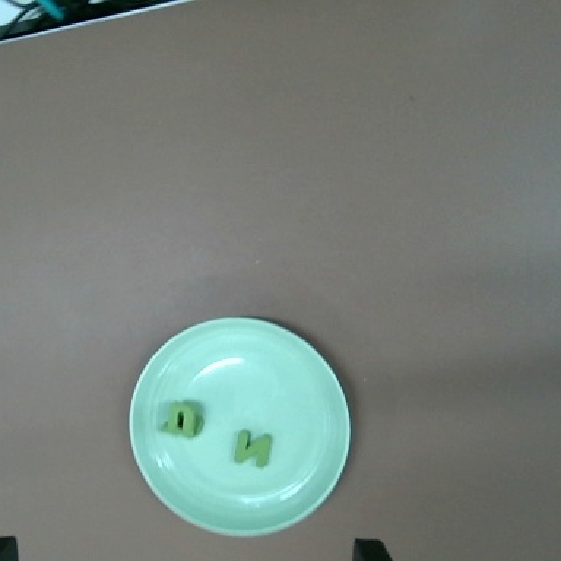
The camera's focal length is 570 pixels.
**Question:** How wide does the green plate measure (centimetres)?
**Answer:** 19.8

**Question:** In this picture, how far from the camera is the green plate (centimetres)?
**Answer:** 52.2

